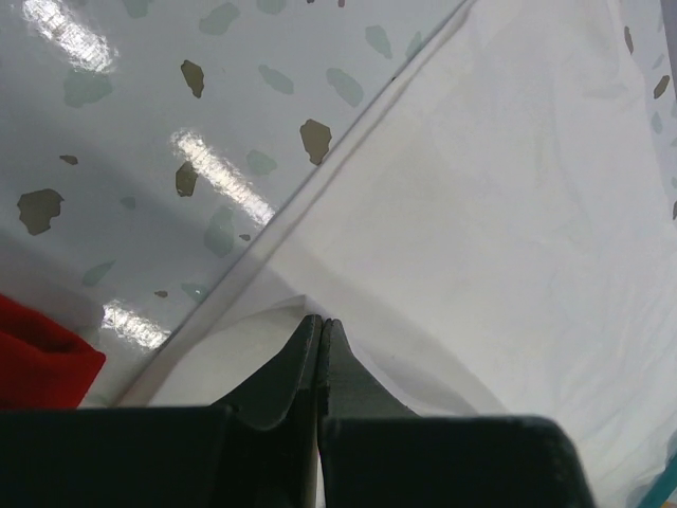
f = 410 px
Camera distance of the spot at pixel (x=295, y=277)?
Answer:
20.0 cm
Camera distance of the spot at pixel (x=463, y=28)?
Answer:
20.4 cm
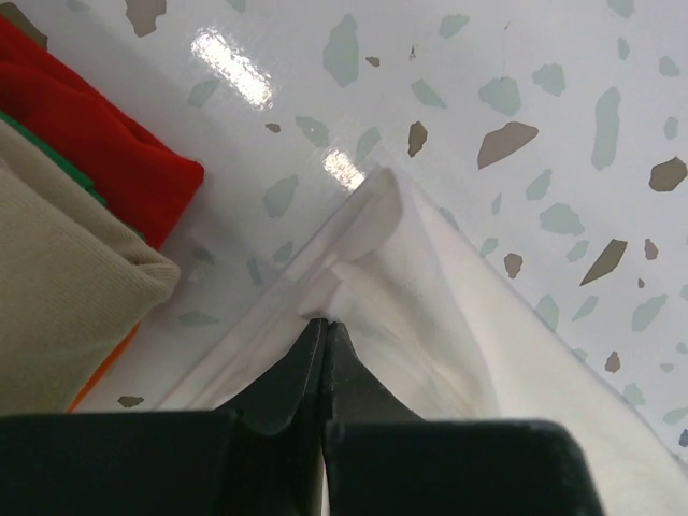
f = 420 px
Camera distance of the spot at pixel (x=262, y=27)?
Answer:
13.7 cm
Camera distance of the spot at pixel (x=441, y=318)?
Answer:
17.5 cm
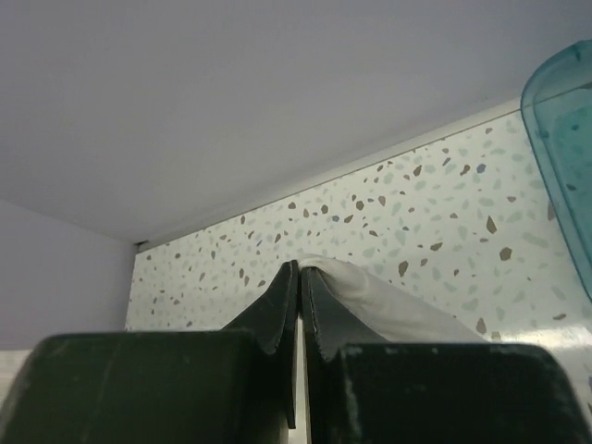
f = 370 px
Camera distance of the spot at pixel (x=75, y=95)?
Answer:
51.9 cm
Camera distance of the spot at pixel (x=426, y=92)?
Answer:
54.2 cm
